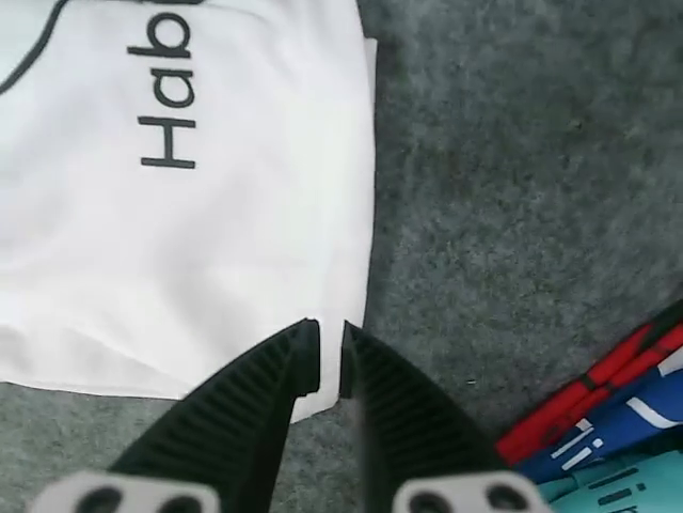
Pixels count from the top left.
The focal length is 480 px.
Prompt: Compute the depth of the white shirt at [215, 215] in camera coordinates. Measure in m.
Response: 0.168 metres.

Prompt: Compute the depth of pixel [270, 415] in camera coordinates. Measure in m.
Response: 0.096 metres.

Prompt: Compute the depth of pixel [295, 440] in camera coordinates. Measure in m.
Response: 0.208 metres.

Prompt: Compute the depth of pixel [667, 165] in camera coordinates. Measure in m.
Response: 0.175 metres.

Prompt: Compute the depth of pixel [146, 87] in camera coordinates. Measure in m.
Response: 0.160 metres.

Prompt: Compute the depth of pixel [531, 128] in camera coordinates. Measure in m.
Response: 0.170 metres.

